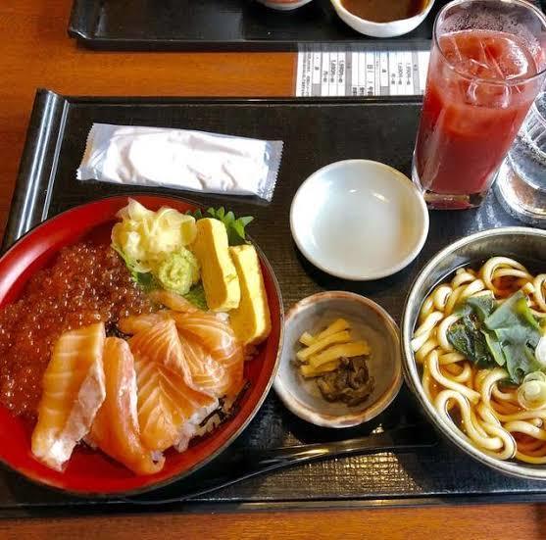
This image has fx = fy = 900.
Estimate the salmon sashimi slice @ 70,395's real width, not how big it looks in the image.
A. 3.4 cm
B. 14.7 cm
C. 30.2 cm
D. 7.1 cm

A. 3.4 cm

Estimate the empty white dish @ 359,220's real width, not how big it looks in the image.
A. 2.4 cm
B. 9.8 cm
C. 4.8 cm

B. 9.8 cm

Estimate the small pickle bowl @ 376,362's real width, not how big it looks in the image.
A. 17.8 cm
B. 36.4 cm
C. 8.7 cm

C. 8.7 cm

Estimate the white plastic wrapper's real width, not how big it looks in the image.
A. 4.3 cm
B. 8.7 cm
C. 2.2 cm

A. 4.3 cm

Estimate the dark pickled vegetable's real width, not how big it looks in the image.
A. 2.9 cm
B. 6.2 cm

A. 2.9 cm

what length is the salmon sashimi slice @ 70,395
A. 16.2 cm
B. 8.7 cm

B. 8.7 cm

